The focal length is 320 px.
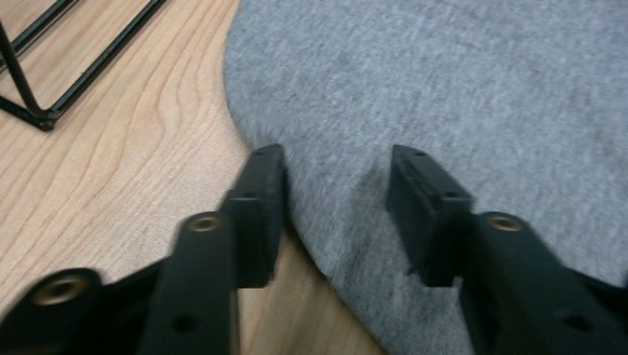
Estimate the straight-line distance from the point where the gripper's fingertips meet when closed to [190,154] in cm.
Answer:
5.5

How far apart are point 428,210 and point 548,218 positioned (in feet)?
0.18

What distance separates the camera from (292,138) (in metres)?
0.10

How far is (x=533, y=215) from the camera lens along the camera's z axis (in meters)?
0.10

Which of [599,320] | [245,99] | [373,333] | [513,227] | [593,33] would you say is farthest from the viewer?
[593,33]

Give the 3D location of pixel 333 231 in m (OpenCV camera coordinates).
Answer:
(0.006, 0.016, 0.096)

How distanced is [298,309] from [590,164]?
0.11 metres

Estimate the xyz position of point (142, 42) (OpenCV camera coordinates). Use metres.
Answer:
(-0.071, -0.056, 0.132)

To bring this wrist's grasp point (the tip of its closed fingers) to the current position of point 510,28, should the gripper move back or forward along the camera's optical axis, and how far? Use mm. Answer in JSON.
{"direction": "forward", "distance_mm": 20}

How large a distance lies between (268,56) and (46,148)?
8.6cm

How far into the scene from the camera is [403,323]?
0.09m

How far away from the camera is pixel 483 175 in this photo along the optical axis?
0.342ft

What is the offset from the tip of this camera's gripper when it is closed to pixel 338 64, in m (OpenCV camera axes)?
(-0.001, -0.043, 0.005)

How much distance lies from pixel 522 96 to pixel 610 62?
0.151 ft

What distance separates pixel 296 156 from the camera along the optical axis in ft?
0.34

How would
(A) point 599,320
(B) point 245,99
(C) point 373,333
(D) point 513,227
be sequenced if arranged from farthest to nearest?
(B) point 245,99, (C) point 373,333, (D) point 513,227, (A) point 599,320

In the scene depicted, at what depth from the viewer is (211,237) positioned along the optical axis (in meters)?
0.07

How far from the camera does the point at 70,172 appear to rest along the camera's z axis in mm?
111

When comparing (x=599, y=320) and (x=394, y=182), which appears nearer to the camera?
(x=599, y=320)

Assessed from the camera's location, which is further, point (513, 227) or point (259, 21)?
point (259, 21)

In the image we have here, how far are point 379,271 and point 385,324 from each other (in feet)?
0.05

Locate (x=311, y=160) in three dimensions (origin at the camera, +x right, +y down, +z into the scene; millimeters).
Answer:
(-1, -5, 102)

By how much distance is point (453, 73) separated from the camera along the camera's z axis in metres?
0.12

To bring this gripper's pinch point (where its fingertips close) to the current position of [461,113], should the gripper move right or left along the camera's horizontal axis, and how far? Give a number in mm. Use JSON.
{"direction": "right", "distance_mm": 42}

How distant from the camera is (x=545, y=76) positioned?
0.400 feet

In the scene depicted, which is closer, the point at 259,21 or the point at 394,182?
the point at 394,182
